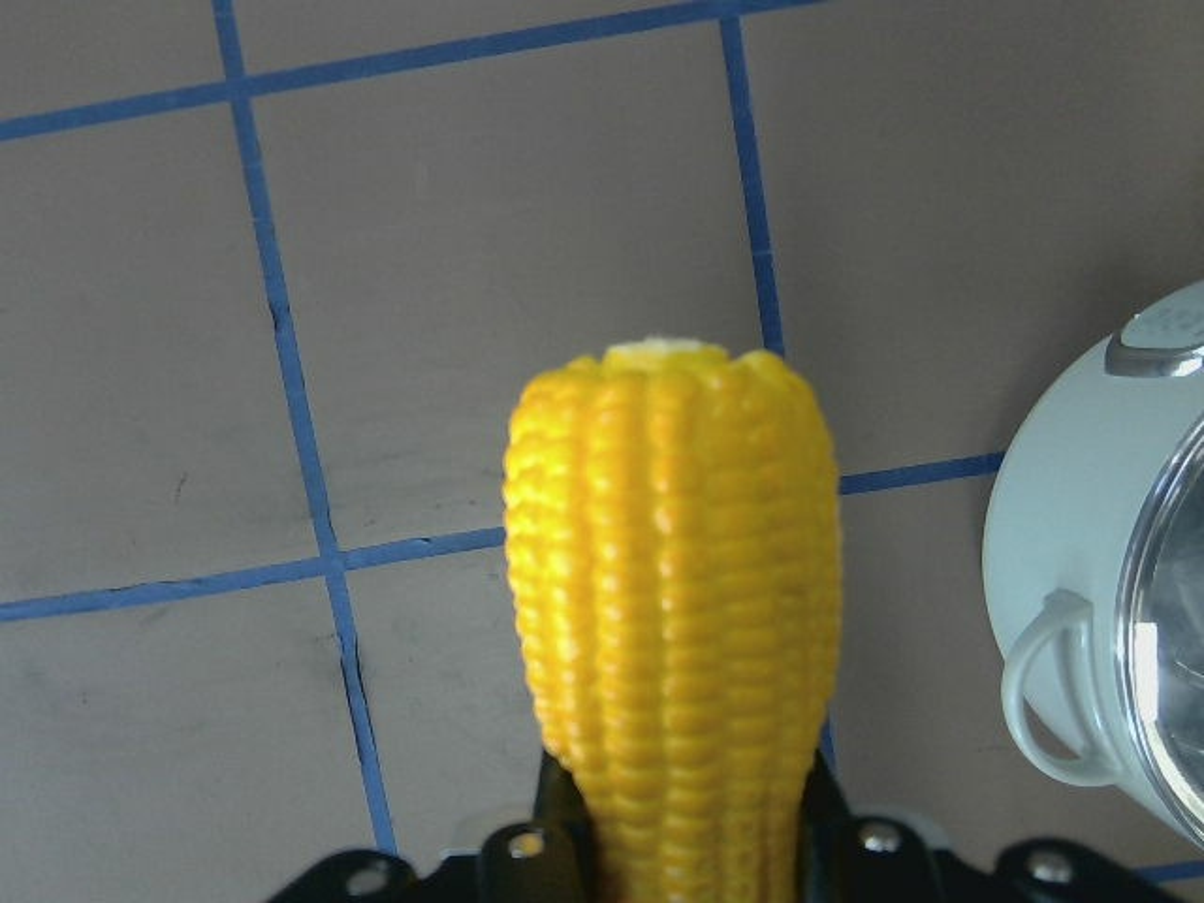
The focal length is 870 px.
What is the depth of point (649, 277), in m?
0.430
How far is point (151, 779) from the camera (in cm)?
46.6
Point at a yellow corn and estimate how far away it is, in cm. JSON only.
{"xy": [670, 488], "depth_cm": 11.4}
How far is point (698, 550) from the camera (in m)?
0.115
